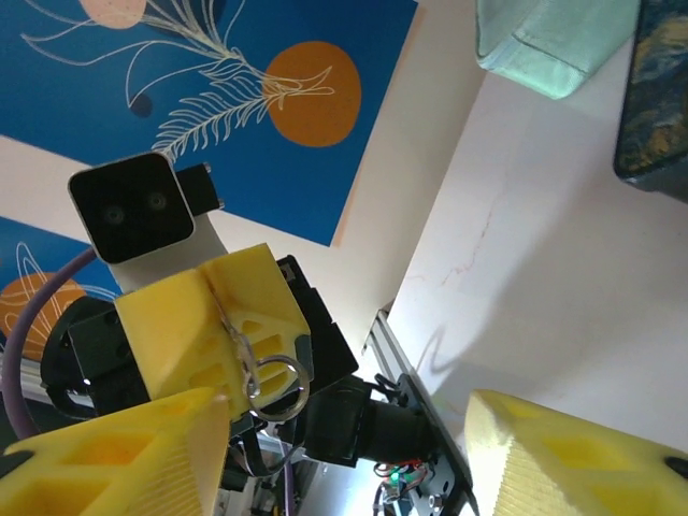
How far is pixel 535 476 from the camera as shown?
2.35 inches

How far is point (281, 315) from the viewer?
12.2cm

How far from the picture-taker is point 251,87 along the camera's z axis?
0.664 m

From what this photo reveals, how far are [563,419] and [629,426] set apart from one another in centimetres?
21.8

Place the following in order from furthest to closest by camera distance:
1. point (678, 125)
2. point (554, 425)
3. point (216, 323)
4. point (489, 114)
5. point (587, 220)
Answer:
point (489, 114)
point (587, 220)
point (678, 125)
point (216, 323)
point (554, 425)

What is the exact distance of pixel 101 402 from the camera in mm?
160

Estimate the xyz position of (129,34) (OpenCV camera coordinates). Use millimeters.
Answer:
(-321, -338, 633)

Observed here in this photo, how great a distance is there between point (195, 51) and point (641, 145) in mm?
641

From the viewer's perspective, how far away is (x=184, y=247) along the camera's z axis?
0.192 m

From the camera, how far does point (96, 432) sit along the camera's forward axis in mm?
70

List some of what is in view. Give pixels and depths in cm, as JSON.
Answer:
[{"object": "key", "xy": [244, 352], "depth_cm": 11.8}]

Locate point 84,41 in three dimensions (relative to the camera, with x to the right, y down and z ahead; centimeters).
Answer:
(-38.8, -32.6, 62.9)

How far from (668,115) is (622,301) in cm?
13.7

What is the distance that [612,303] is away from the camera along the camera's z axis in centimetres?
28.1

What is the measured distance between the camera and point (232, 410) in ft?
0.437

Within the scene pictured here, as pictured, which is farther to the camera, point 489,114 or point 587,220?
point 489,114

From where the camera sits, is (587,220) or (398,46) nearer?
(587,220)

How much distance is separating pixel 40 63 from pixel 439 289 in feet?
2.215
